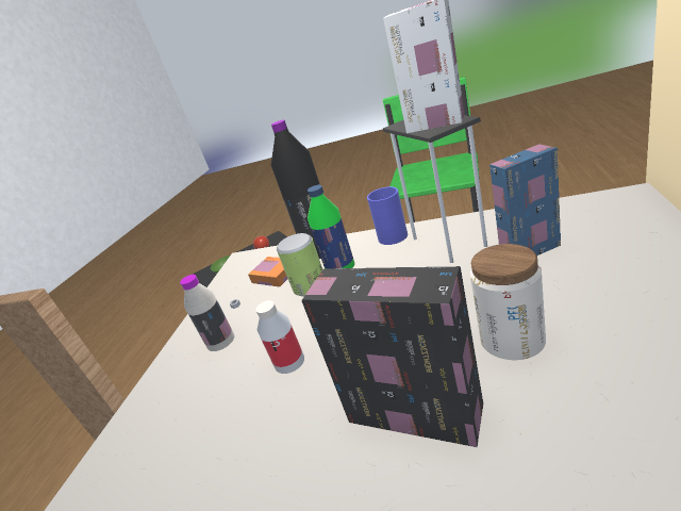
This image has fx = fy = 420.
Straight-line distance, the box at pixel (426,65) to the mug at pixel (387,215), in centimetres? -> approx. 31.4 cm
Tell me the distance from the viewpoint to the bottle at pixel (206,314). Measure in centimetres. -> approx. 73.0 cm
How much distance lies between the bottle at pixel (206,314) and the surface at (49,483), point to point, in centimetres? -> approx. 163.6 cm
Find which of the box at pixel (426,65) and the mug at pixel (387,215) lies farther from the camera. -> the mug
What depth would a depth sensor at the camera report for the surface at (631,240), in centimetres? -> approx. 73.3 cm
